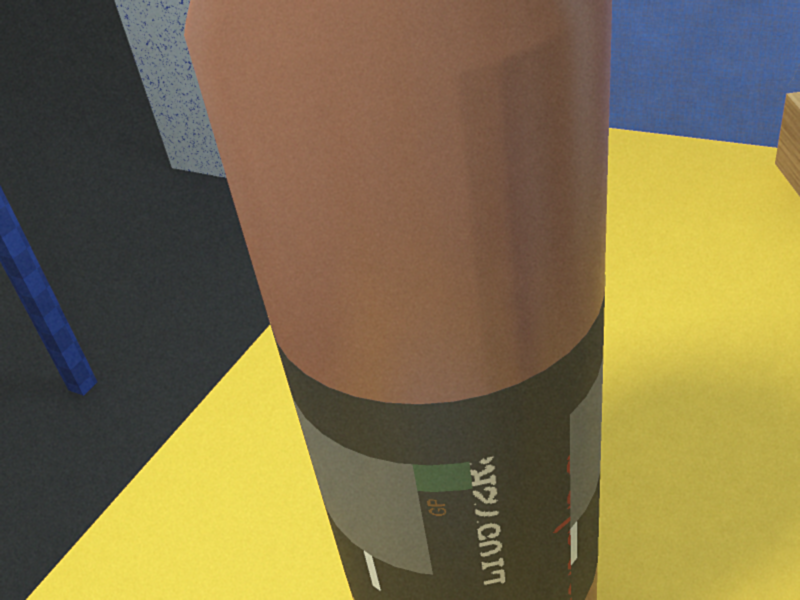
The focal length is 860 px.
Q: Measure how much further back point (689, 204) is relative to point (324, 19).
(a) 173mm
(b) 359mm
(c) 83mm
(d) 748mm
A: b
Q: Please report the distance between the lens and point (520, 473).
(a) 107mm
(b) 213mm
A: b
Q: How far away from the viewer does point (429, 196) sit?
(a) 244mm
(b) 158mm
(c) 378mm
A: b
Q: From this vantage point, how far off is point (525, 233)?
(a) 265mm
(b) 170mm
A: b
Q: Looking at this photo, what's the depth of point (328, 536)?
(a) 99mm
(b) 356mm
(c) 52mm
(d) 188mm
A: b
